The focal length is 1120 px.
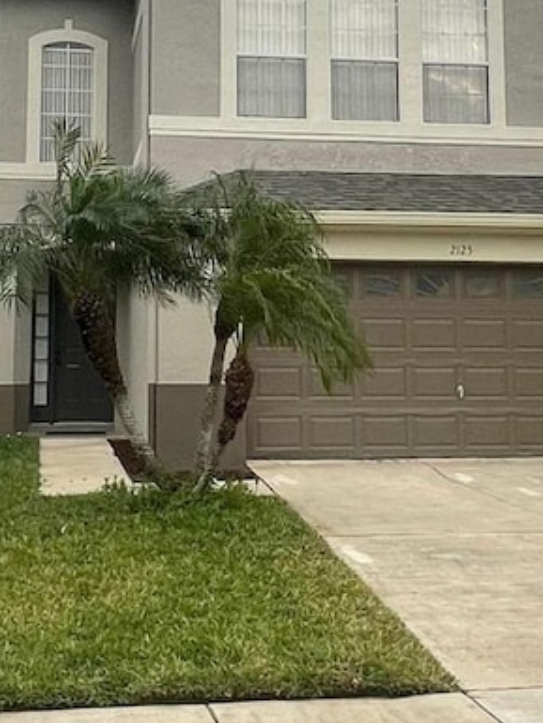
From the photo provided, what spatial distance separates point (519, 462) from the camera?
1314cm

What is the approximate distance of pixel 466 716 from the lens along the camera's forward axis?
18.2ft

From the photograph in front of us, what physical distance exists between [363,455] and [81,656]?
736 centimetres

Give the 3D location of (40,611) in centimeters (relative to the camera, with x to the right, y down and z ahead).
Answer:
(-136, 145, 678)

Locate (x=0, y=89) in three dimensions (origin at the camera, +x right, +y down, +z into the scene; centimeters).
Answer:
(-394, -396, 1593)

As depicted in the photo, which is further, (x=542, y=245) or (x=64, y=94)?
(x=64, y=94)

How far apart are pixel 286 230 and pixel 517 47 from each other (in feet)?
22.3

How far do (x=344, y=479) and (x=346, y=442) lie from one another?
4.20 ft

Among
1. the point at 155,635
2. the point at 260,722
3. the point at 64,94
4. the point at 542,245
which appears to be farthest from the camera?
the point at 64,94

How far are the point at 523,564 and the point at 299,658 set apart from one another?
3012mm

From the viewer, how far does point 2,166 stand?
1592cm

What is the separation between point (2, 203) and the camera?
15.9m

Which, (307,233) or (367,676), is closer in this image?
(367,676)

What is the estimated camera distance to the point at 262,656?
613 cm

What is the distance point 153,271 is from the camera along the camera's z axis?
9833 millimetres

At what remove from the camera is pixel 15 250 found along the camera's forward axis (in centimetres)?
944

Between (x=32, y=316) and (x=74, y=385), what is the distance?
48.0 inches

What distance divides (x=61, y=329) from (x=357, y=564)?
9549mm

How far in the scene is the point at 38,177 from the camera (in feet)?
52.5

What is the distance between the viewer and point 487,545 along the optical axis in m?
9.19

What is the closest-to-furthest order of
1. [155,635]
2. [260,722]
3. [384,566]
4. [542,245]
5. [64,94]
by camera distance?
[260,722]
[155,635]
[384,566]
[542,245]
[64,94]

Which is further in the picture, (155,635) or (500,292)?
(500,292)

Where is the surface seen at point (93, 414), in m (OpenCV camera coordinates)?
(-2.69, 0.77, 17.04)
